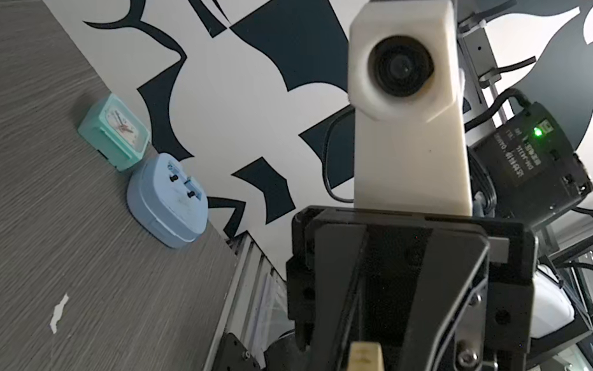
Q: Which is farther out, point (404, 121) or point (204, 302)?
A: That would be point (204, 302).
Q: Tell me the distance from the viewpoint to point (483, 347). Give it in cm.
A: 15.1 cm, roughly.
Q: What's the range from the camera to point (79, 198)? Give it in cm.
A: I'd estimate 44.6 cm.
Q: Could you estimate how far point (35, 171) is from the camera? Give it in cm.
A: Approximately 41.7 cm.
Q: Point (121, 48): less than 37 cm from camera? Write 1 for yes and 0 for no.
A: 0
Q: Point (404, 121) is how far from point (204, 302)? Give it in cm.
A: Somewhere around 45.1 cm.
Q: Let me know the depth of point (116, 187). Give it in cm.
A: It's 50.3 cm away.
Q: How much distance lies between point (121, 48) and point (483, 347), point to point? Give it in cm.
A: roughly 61.3 cm
